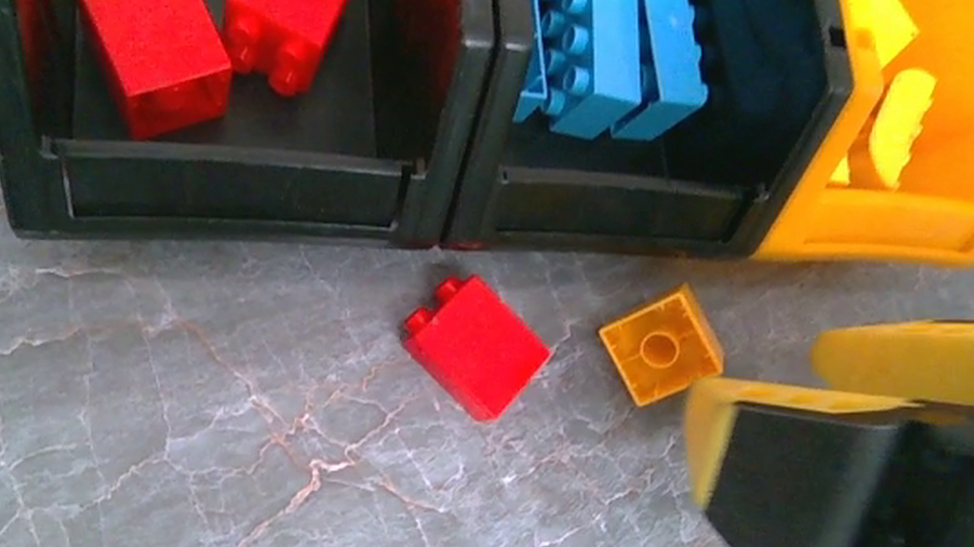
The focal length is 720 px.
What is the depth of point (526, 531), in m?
0.246
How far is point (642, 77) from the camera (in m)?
0.257
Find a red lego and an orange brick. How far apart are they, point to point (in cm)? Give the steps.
Red lego: at (477, 349), depth: about 23.5 cm
Orange brick: at (662, 346), depth: about 25.3 cm
Offset in the image plane: about 6.8 cm
Depth offset = 25.3 - 23.5 = 1.8 cm
Straight-line distance = sqrt(offset in the image plane^2 + depth offset^2) = sqrt(6.8^2 + 1.8^2) = 7.0 cm
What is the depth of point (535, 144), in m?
0.269
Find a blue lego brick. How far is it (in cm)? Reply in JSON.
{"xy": [675, 91], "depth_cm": 25.3}
